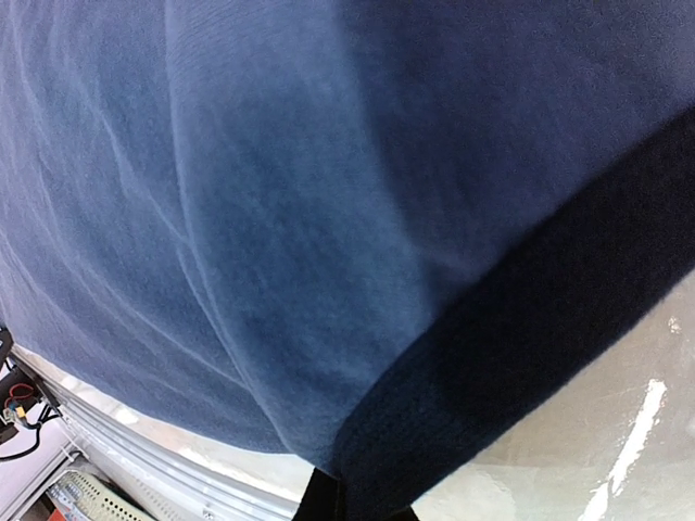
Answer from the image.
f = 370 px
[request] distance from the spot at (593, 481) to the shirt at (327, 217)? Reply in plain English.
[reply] Roughly 3.8 inches in a straight line.
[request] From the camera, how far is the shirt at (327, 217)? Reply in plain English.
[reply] Estimated at 2.7 inches.
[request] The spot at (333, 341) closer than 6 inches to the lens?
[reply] yep
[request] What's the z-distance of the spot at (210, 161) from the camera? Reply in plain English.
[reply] Looks like 2.9 inches.
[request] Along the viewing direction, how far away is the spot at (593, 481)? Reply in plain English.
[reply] I'd say 2.8 inches.
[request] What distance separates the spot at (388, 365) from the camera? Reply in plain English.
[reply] I'd say 3.0 inches.
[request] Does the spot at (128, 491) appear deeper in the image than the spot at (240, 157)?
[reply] yep
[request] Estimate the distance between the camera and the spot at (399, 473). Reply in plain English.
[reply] The camera is 3.0 inches from the spot at (399, 473).
